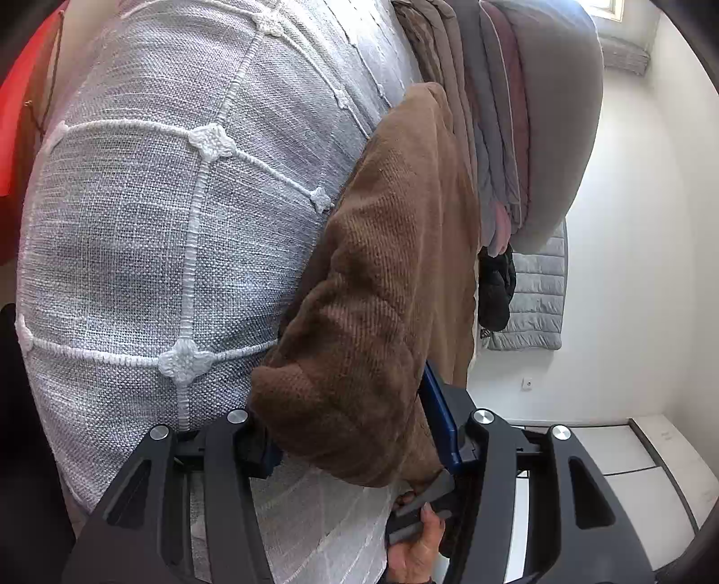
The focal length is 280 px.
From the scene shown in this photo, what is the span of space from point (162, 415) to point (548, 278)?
2170 mm

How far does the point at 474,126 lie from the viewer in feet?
1.820

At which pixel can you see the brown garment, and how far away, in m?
[382, 288], 0.083 m

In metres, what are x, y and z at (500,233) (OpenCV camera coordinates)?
(0.475, -0.200, 0.820)

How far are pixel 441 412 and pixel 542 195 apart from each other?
85.3cm

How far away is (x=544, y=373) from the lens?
1731 millimetres

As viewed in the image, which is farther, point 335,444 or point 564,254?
point 564,254

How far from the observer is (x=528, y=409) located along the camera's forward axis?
5.844 feet

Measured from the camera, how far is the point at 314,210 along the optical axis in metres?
0.136

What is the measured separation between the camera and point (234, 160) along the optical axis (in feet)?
0.284

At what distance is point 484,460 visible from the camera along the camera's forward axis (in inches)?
2.37

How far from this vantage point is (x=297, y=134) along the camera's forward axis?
0.117 m

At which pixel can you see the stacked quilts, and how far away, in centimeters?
[530, 134], 53.6 centimeters

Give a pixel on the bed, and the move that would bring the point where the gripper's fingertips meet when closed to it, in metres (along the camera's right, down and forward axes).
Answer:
(148, 233), offset (-0.062, -0.053, -0.068)

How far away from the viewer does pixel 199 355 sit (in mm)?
79

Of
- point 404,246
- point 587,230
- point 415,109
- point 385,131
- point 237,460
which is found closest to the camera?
point 237,460

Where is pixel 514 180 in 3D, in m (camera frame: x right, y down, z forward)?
(0.448, -0.326, 0.655)

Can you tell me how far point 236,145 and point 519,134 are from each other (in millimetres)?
746

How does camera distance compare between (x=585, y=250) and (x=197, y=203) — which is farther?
(x=585, y=250)

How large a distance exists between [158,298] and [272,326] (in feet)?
0.170
